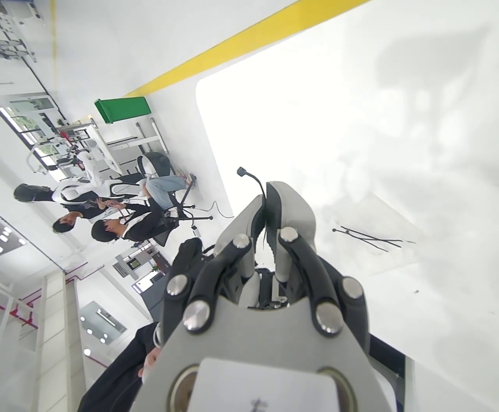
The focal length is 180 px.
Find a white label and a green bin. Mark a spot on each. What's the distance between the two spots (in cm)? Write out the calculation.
White label: pixel (226, 385), depth ≈ 4.4 cm
Green bin: pixel (113, 110), depth ≈ 194.4 cm
Offset across the image ≈ 193.4 cm
Depth offset = 194.4 - 4.4 = 190.0 cm
Distance = sqrt(offset across the image^2 + depth offset^2) = sqrt(193.4^2 + 190.0^2) = 271.1 cm
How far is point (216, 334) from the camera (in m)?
0.055
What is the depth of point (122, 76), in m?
2.256
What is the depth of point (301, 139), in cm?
28.7
